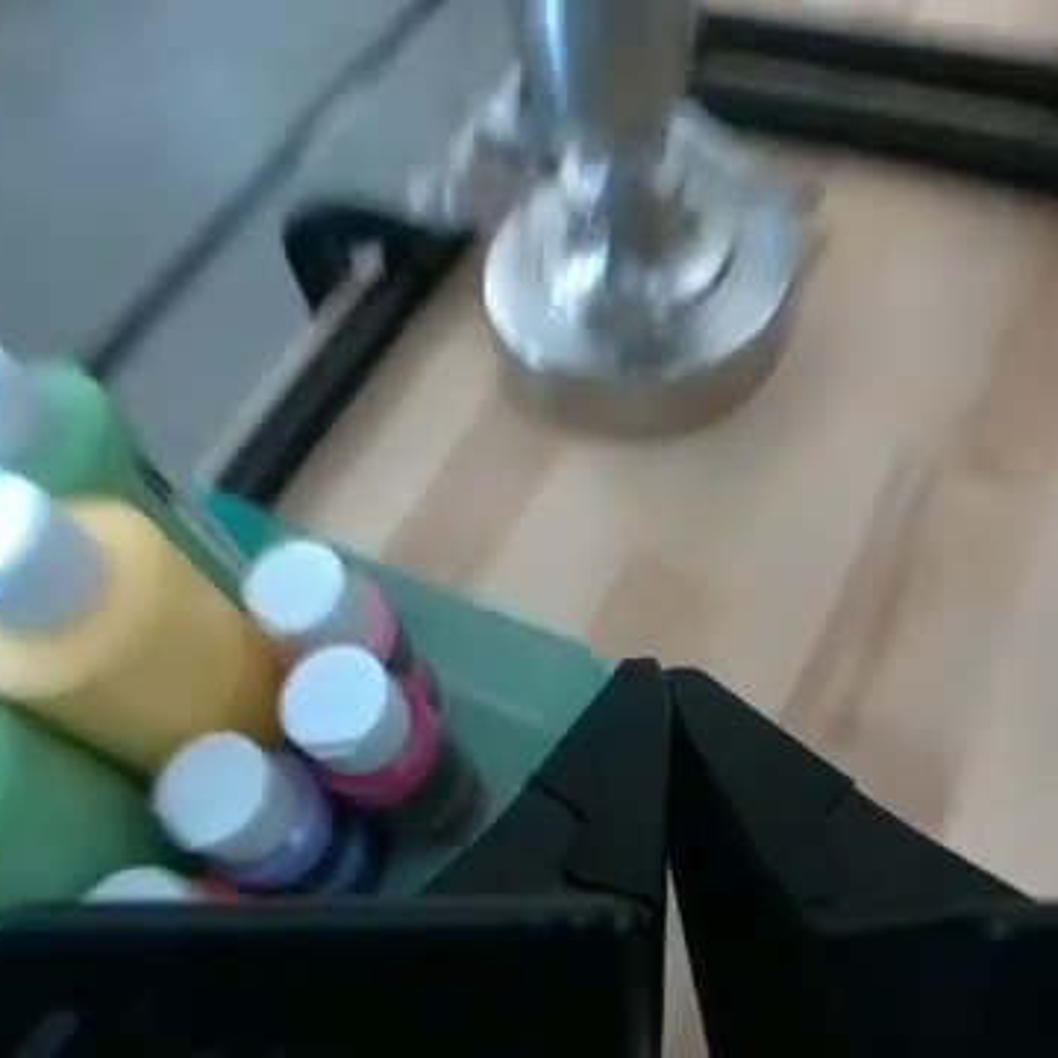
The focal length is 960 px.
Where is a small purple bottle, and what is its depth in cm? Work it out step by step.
Position in the image: (245, 809)
Opposite edges: (233, 879), (308, 770)
Size in the image = sqrt((308 - 233)**2 + (879 - 770)**2) = 132 px
Actual size ~ 3.0 cm
Depth = focal length * actual size / size in the image = 960 * 3.0 / 132 = 21.8 cm
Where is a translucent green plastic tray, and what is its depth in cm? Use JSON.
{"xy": [524, 677], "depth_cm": 29.4}
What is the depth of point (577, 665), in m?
0.29
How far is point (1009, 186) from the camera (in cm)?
42.8
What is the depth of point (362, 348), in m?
0.42
